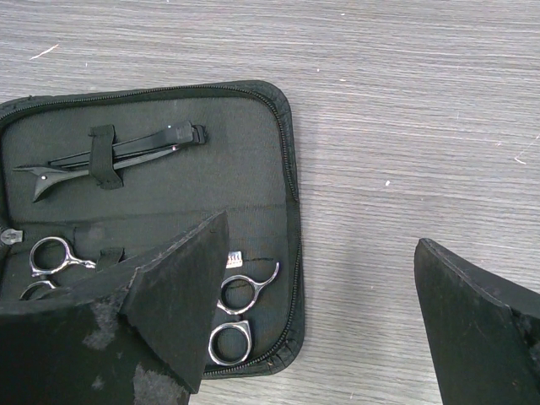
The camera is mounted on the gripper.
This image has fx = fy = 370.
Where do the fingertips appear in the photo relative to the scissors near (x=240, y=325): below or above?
In the photo, the fingertips are above the scissors near (x=240, y=325).
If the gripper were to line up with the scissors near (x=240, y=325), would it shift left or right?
From what I can see, left.
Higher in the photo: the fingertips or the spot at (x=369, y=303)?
In the photo, the fingertips appear higher than the spot at (x=369, y=303).
